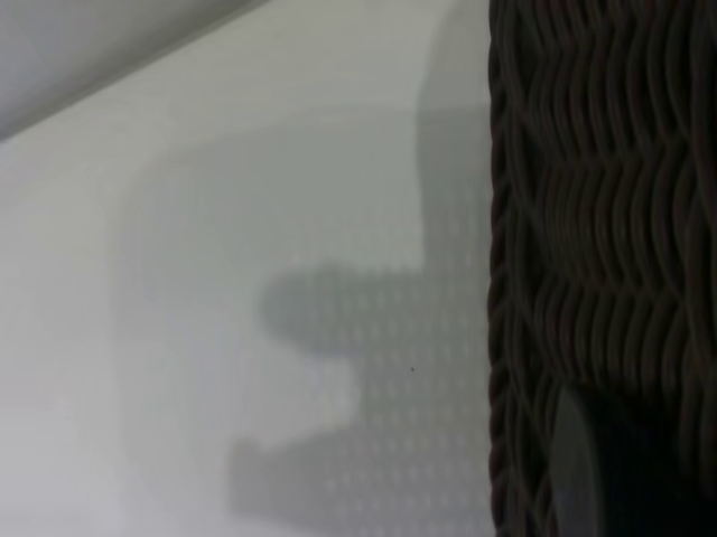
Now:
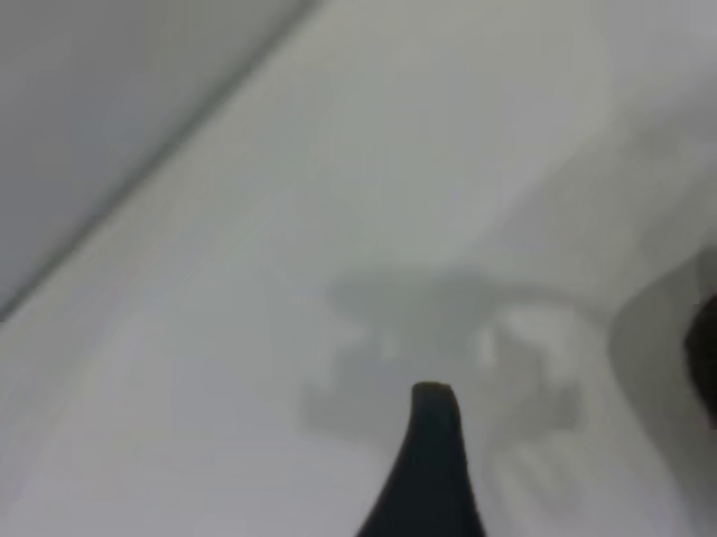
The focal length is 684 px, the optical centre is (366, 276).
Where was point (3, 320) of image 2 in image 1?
out of view
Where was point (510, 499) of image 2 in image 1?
out of view
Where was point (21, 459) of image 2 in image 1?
out of view
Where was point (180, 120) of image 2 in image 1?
[126, 32]
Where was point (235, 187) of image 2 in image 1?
[181, 155]
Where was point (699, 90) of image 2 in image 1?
out of view
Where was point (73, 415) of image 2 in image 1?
out of view
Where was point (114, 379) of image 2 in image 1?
out of view
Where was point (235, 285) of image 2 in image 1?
[136, 307]
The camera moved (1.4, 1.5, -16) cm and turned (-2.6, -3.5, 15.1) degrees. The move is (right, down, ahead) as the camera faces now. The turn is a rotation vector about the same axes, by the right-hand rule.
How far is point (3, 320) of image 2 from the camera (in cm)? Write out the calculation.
Same point in image 1: out of view, so can't triangulate
Depth ≈ 46.4 cm
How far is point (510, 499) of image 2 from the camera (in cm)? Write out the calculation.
Same point in image 1: out of view, so can't triangulate
Depth ≈ 40.7 cm
